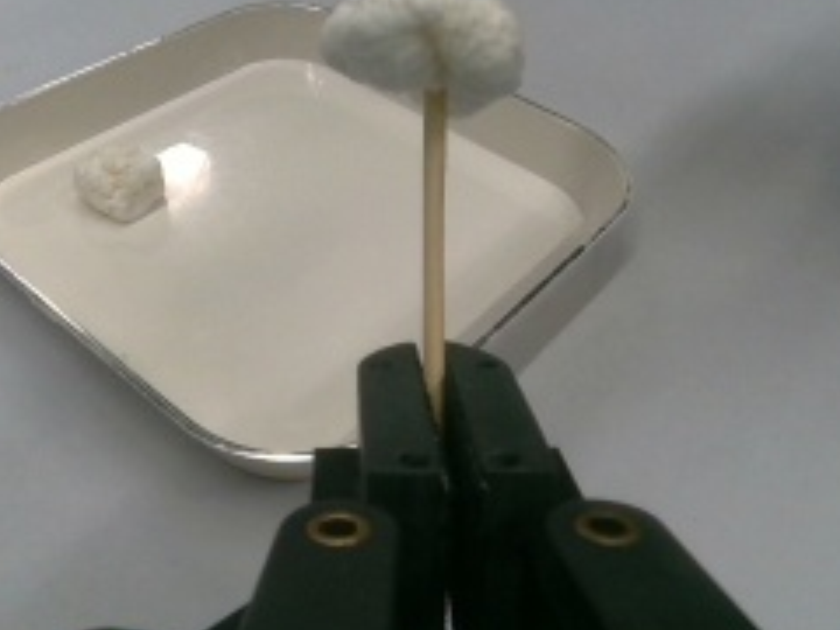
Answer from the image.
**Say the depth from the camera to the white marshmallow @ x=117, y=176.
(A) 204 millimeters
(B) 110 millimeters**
A

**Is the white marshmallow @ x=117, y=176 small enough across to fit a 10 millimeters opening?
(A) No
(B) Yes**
A

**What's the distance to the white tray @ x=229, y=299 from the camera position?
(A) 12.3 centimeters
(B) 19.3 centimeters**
B

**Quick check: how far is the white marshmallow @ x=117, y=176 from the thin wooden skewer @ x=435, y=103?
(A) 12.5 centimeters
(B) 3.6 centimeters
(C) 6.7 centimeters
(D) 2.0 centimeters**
A

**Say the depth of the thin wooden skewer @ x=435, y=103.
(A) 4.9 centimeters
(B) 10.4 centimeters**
B

